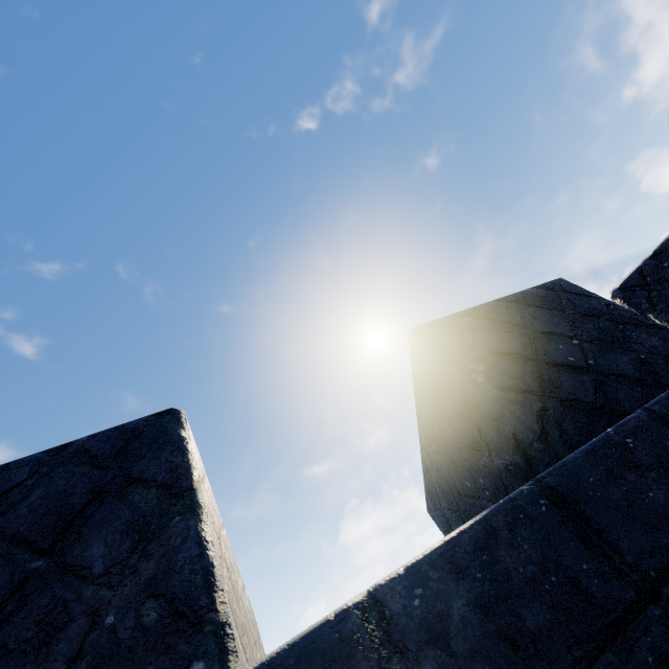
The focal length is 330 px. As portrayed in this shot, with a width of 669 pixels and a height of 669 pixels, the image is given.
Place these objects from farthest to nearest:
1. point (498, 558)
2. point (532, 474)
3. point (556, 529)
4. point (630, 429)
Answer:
point (532, 474) → point (630, 429) → point (556, 529) → point (498, 558)

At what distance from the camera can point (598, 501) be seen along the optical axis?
836 mm

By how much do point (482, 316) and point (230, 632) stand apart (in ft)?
5.91

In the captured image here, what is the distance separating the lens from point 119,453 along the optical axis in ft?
4.01

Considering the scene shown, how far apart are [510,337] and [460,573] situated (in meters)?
1.38

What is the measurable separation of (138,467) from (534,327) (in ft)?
6.59

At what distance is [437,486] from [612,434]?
4.06 feet

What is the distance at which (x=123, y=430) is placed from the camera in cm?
130

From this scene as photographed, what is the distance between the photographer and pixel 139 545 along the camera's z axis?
0.99 m

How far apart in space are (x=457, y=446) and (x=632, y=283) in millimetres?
2502

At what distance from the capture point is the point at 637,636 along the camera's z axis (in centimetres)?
64

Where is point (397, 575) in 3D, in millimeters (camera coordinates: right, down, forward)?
(134, 511, 709)

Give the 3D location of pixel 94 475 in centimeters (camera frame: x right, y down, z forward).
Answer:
(-83, 49, 115)

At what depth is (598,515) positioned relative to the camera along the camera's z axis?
31.8 inches

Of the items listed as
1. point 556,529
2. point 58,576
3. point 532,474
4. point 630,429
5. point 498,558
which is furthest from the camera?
point 532,474

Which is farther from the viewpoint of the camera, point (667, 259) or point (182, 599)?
point (667, 259)

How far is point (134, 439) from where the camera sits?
1268 millimetres

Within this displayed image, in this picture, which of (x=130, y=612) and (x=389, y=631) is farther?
(x=130, y=612)

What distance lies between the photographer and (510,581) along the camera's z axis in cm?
70

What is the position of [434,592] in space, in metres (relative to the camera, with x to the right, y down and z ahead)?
(0.20, 0.53, 0.68)

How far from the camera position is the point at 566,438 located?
131 cm

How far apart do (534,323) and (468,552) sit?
1540 mm

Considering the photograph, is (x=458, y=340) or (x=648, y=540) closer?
(x=648, y=540)
